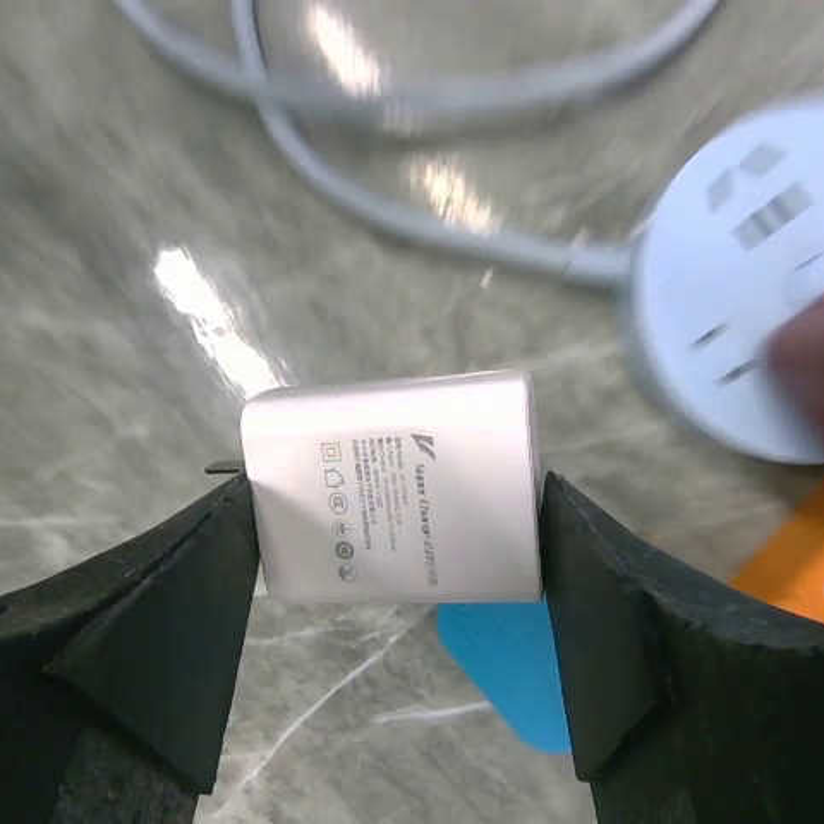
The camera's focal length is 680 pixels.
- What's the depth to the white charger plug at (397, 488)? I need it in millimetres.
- about 131 millimetres
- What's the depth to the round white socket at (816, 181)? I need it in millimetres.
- about 183 millimetres
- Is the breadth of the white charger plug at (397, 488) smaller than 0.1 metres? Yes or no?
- yes
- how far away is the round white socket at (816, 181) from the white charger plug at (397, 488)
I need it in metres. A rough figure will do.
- about 0.15 metres
